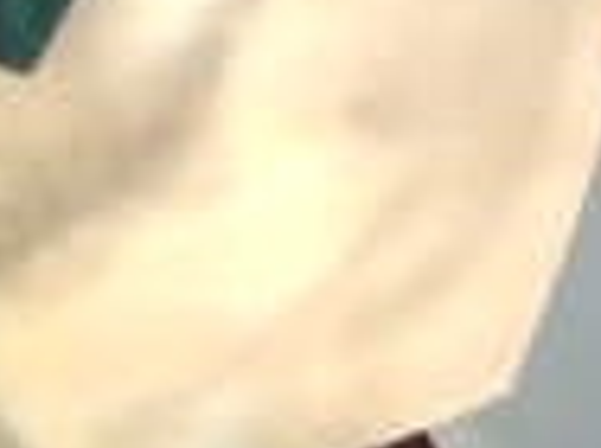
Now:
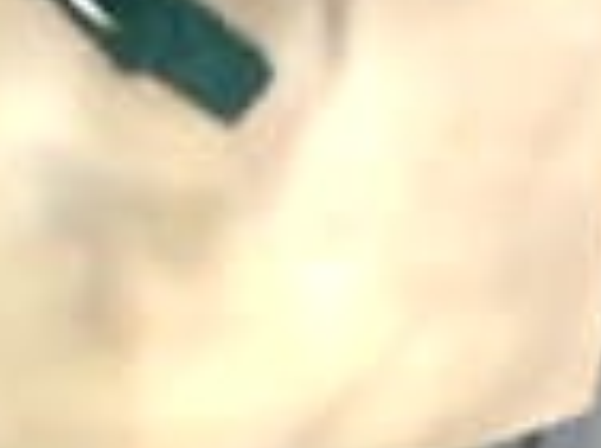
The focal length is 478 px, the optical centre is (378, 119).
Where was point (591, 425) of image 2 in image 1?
hidden
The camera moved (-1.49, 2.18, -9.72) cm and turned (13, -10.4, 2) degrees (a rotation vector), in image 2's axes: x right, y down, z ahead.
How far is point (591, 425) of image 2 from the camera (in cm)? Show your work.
Match in image 1: hidden, so can't triangulate
Depth: about 98.9 cm
